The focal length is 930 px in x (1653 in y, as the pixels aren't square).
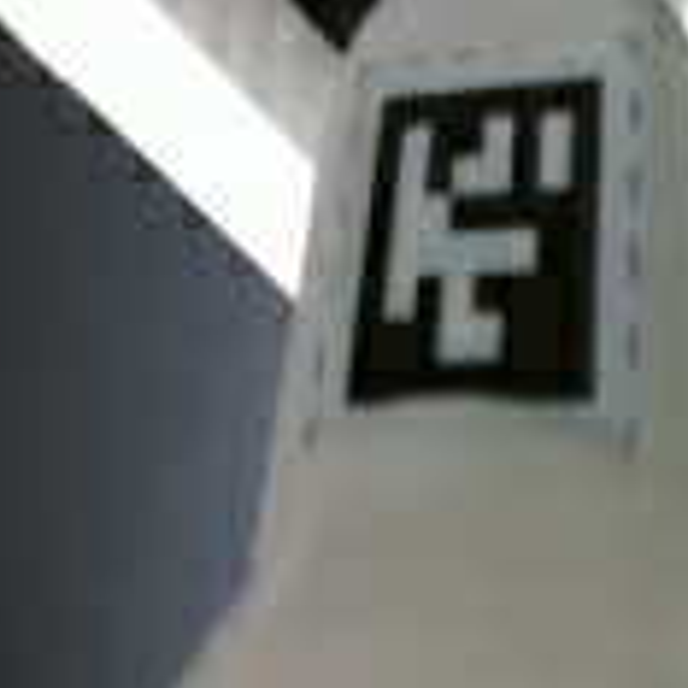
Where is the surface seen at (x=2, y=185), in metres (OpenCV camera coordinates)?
(-0.088, -0.023, 0.245)

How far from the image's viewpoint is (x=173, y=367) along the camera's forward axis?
0.262m

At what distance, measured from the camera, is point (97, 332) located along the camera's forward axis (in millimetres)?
261

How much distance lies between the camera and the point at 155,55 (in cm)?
19.1

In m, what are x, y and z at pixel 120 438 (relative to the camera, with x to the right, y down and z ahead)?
(-0.065, 0.016, 0.275)

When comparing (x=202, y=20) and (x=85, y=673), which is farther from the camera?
(x=85, y=673)

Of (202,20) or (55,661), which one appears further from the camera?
(55,661)

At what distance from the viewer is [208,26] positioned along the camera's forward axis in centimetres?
19.4

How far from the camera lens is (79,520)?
0.952 feet

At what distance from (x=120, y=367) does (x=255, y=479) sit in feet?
0.140

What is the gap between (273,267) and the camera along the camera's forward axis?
0.678 ft

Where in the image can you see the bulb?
[479,538]

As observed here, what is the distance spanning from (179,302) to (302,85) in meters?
0.065

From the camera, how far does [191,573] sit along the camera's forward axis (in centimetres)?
29.3

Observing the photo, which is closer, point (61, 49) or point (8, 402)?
point (61, 49)

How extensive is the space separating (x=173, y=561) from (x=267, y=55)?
0.400 feet

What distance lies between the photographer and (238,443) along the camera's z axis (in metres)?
0.270

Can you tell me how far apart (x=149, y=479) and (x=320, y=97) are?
0.105 m
